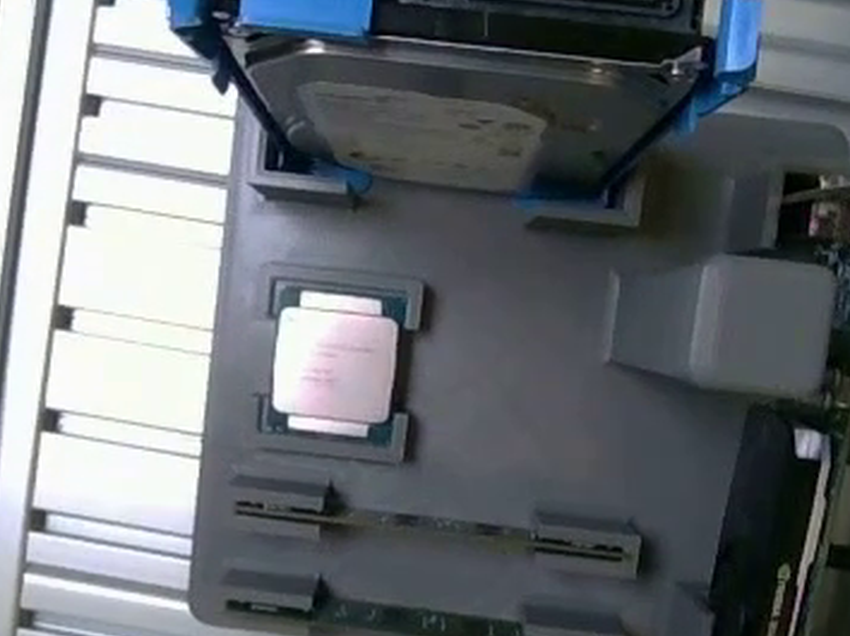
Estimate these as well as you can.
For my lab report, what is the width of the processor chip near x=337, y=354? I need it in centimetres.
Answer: 4 centimeters
